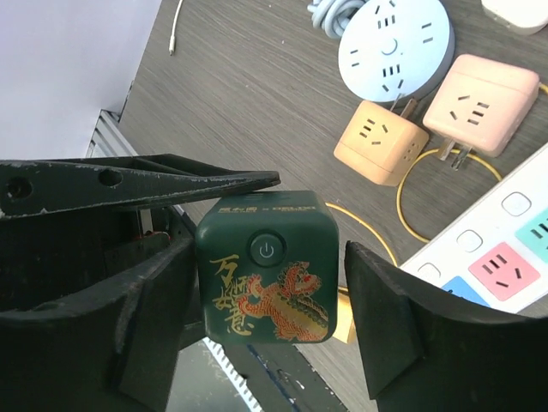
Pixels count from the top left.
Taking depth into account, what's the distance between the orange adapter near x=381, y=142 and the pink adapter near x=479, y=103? 75 mm
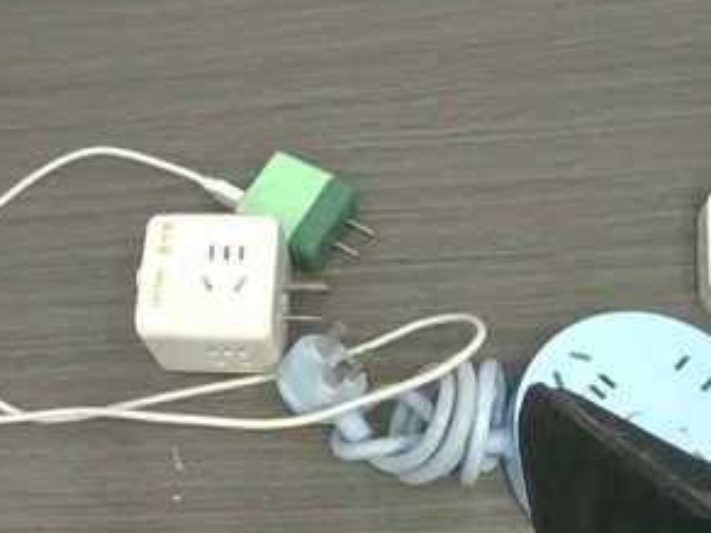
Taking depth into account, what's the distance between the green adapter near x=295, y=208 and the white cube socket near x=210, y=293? 68 mm
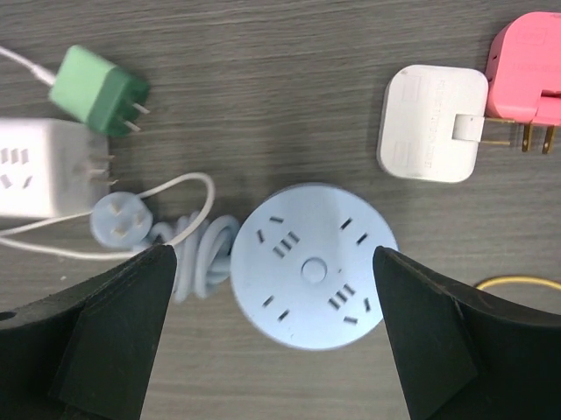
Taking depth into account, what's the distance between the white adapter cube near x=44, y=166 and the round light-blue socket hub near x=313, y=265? 159 mm
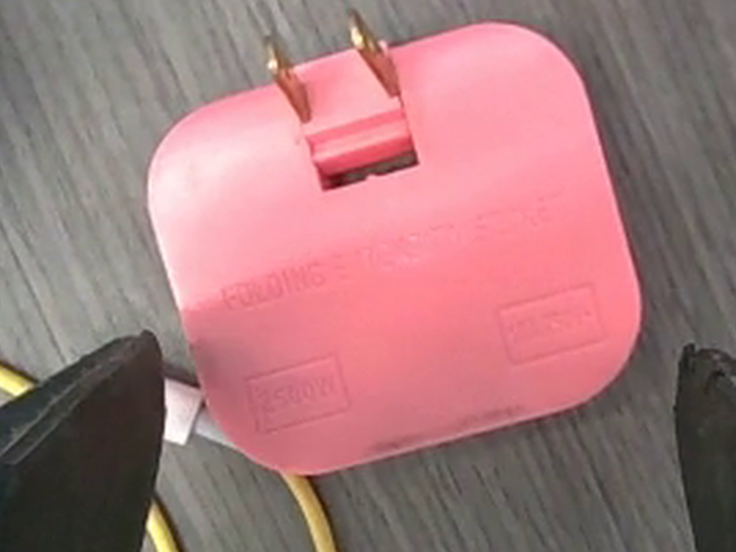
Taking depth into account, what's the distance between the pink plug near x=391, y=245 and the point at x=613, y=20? 50 mm
